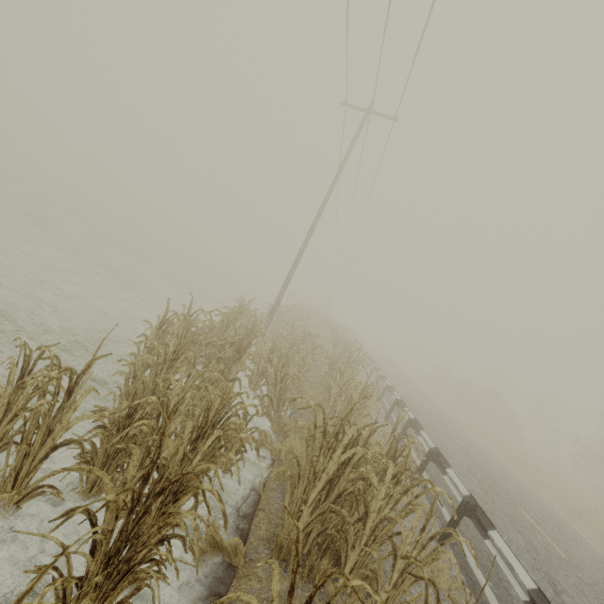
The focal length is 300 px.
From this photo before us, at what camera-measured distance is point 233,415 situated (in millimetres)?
3707

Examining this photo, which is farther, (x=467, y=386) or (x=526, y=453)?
(x=467, y=386)

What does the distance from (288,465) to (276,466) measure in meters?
0.19

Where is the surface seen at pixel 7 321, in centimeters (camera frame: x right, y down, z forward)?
(-561, 37, 574)

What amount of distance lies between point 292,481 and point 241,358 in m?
2.48

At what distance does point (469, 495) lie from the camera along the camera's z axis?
5.82 m

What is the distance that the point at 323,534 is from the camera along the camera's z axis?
11.9 ft

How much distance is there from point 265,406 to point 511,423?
30.8m

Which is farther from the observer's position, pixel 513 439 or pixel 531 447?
pixel 531 447

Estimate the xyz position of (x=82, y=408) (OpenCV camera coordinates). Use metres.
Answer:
(-3.40, 1.64, 4.68)

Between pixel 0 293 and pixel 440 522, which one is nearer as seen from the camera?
pixel 440 522

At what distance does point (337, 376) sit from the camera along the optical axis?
25.2ft

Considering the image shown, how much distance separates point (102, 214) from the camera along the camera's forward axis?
2897 cm

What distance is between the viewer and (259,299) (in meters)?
29.8

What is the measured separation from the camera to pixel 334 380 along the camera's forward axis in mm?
8281

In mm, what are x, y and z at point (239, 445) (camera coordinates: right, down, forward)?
(-938, 2150, 4512)

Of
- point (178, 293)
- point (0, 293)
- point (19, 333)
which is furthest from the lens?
point (178, 293)

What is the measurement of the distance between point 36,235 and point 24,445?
42.6 feet

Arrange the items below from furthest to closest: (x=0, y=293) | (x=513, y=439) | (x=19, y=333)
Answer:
(x=513, y=439) > (x=0, y=293) > (x=19, y=333)

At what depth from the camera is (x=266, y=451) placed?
5852 millimetres
